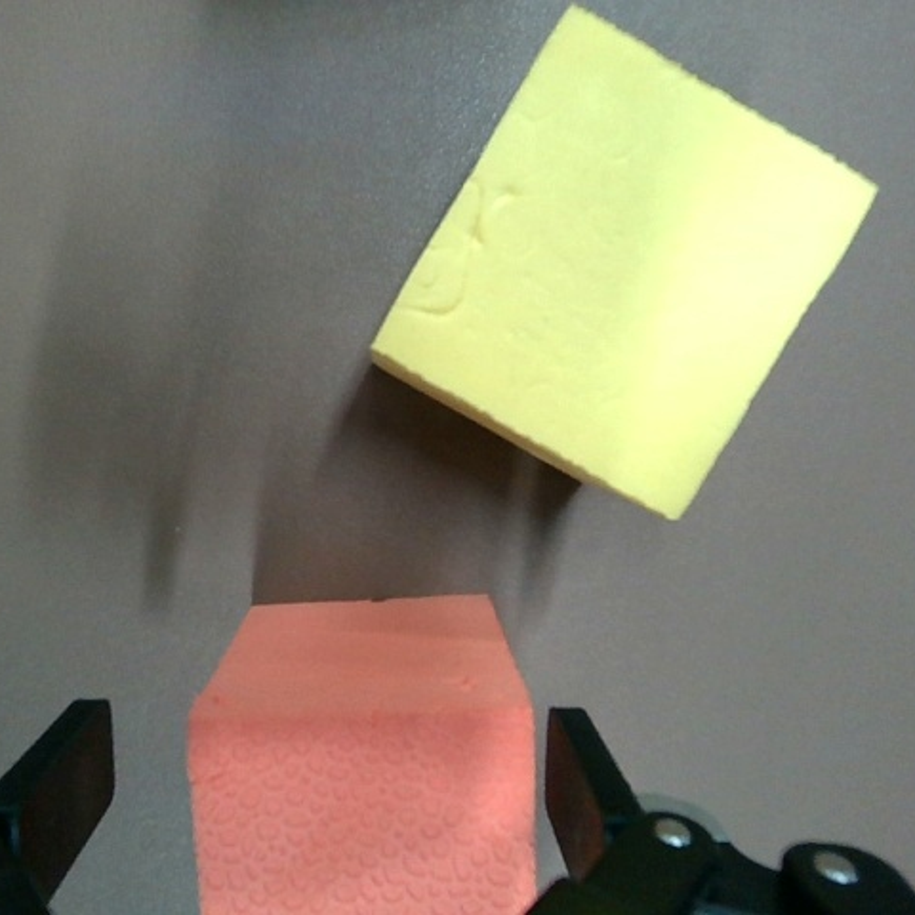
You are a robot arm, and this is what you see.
the pale yellow block at <628, 258> horizontal side vs hand	right
the orange block at <365, 772> offset left or right (m)	right 0.008
measured depth of the orange block at <365, 772> (m)	0.123
